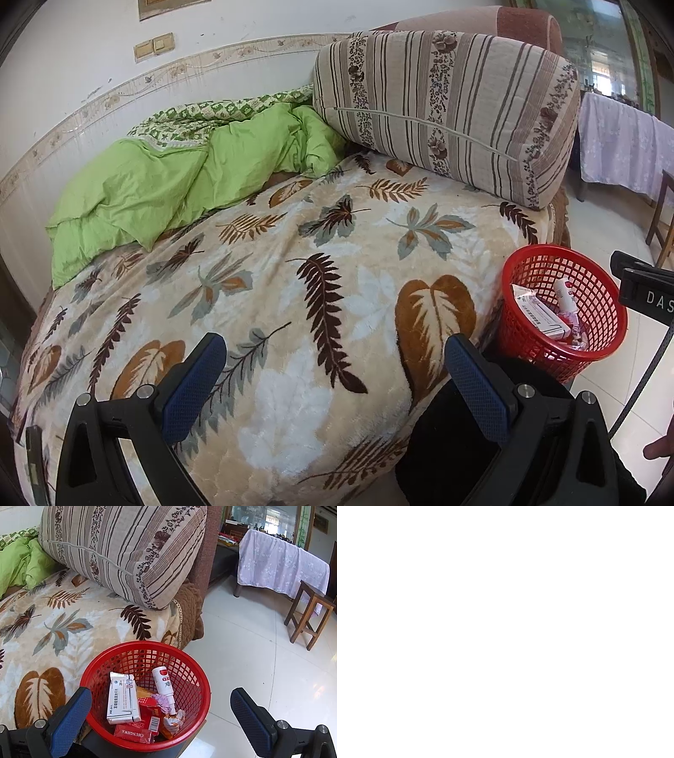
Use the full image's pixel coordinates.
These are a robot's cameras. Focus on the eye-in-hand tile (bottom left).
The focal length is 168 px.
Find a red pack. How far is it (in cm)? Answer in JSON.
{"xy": [134, 733], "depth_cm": 21.7}
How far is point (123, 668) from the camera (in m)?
0.341
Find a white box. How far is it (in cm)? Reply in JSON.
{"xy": [122, 701], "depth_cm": 26.5}
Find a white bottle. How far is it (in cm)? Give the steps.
Pixel: (163, 682)
Endpoints: (158, 666), (172, 716)
Size in the image = √((172 − 158)² + (716 − 666)²) = 52 px
Real size ≈ 10.1 cm
Distance from the camera = focal length × real size ÷ size in the image = 168 × 10.1 ÷ 52 = 32.6 cm
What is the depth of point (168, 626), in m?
0.468
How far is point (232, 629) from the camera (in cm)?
114.8
